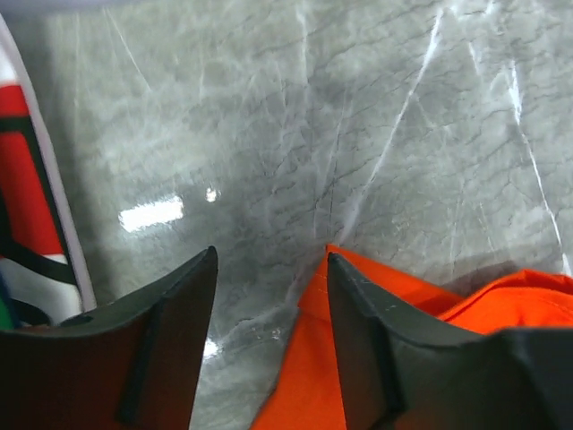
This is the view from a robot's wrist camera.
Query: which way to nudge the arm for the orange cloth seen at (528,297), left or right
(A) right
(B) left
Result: A
